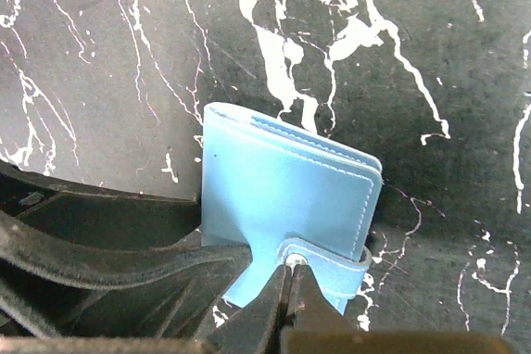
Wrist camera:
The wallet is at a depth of 6 inches.
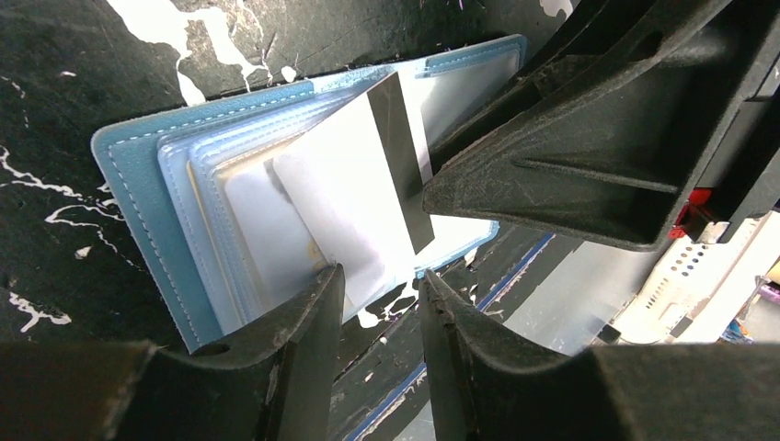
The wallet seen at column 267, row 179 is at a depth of 5 inches.
